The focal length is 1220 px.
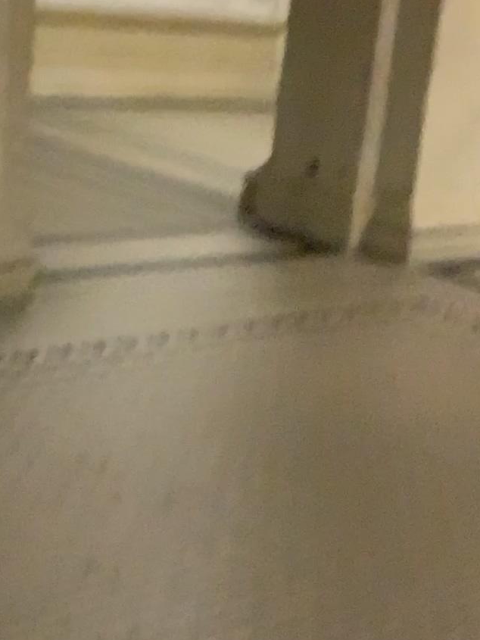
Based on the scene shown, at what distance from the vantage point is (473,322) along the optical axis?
4.55m

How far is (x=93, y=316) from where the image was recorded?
4.07 meters

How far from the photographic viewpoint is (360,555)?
2634 millimetres

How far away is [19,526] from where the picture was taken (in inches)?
101

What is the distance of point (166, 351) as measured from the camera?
3.83 m

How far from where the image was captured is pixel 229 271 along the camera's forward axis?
485cm

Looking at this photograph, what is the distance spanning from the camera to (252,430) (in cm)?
325
